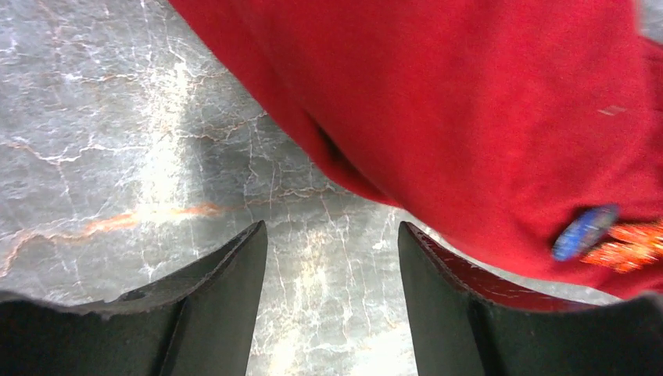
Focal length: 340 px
(1) can u tell if the garment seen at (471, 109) is left or right of gripper
Solution: Right.
(2) How far does the arm still need to advance before the fingertips are even with the garment?
Solution: Roughly 4.2 cm.
